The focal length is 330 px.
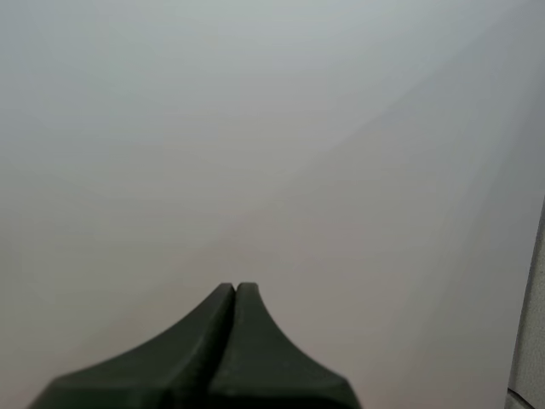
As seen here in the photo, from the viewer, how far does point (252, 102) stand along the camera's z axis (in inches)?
14.64

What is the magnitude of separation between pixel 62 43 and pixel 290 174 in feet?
0.921

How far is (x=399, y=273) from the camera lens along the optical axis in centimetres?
44.0

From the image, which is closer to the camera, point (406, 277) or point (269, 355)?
point (269, 355)

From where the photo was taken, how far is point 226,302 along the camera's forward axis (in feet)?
0.322

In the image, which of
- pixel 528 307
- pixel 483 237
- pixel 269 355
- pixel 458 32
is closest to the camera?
pixel 269 355

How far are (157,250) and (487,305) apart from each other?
0.458 metres

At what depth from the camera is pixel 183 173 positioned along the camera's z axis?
386mm

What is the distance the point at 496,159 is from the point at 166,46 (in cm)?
41.3

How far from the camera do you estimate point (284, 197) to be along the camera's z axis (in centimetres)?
40.2

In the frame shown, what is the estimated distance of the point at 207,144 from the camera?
38.0 centimetres

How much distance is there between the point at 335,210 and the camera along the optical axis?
0.411 meters

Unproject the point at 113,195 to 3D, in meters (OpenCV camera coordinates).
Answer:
(-0.189, -0.014, 0.386)

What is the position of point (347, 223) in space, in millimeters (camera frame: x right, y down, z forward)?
(91, 20, 416)

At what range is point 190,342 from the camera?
6.9 centimetres

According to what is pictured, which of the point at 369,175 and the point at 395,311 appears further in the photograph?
the point at 395,311

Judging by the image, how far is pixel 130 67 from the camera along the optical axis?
0.354 m

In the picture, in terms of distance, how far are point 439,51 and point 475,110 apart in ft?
0.273

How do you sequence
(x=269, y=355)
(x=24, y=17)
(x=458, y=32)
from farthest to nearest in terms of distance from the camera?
(x=458, y=32) → (x=24, y=17) → (x=269, y=355)

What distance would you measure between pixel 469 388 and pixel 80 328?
565 mm

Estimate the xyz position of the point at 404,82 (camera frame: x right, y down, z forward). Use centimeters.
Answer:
(14.9, -14.5, 37.8)

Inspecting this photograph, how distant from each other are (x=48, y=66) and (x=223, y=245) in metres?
0.273

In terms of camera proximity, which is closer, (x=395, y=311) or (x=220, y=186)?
(x=220, y=186)
